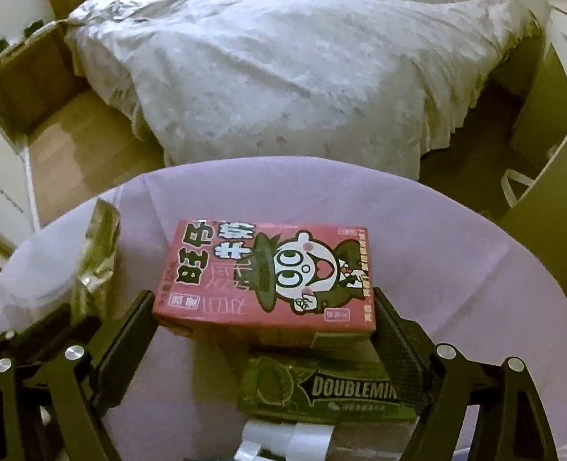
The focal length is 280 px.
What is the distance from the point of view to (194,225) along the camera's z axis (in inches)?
4.76

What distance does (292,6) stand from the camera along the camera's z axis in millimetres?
444

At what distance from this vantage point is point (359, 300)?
0.101m

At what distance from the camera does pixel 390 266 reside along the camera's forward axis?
0.469 feet

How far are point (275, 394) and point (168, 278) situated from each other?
0.068 metres

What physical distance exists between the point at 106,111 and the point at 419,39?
1.373 metres

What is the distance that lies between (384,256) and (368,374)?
6.3cm

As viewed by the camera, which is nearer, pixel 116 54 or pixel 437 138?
pixel 437 138

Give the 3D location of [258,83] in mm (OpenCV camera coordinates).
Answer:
(-28, -182, 313)

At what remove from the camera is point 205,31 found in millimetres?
440

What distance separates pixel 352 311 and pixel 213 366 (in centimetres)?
7.5

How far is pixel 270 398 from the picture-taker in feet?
0.350

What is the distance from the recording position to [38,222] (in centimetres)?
82.9

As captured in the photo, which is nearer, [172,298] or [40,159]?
[172,298]

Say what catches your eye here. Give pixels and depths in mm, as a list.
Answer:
- red milk carton (265, 278): 106 mm
- bin liner (460, 264): 140 mm
- green Doublemint pack (328, 392): 107 mm
- white tube (292, 442): 96 mm

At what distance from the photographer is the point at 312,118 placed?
0.933 feet

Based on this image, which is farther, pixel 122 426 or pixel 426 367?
pixel 122 426

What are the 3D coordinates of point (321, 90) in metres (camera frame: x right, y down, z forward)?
(0.047, -0.162, 0.299)
